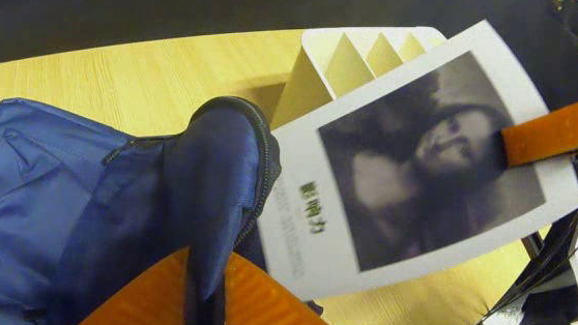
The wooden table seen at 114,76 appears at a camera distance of 0.482 metres.
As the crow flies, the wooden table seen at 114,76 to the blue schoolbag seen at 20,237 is 0.369 metres.
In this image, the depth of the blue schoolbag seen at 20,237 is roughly 0.219 metres.
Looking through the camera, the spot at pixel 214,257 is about 0.126 metres away.
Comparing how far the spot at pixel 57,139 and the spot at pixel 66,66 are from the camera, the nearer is the spot at pixel 57,139.
